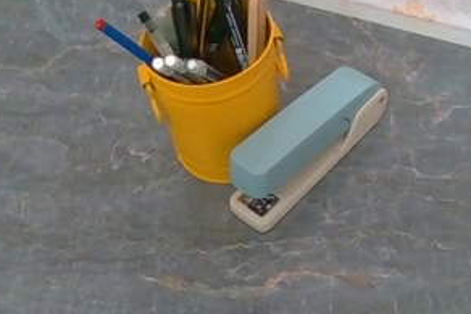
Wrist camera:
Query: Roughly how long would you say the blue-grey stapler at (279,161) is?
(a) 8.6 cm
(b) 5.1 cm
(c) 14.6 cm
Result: (c)
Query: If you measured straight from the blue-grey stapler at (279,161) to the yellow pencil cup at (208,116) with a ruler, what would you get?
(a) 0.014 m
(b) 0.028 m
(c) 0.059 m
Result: (c)
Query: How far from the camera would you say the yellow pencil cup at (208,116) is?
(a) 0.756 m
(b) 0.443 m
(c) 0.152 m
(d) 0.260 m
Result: (b)
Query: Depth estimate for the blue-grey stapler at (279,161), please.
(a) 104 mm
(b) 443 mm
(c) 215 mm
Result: (b)
